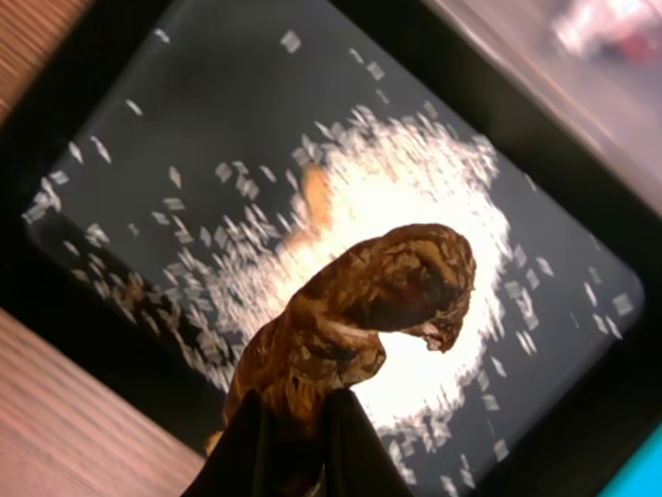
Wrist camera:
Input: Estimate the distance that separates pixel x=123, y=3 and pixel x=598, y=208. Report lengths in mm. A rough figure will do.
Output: They're about 205 mm apart.
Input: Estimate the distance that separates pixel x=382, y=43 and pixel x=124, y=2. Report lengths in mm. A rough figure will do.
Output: They're about 103 mm apart.
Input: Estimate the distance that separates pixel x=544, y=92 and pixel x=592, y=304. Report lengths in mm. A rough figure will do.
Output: They're about 100 mm apart.
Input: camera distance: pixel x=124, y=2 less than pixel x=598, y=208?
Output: yes
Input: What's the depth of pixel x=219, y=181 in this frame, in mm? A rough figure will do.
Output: Pixel x=219, y=181 sits about 207 mm away.
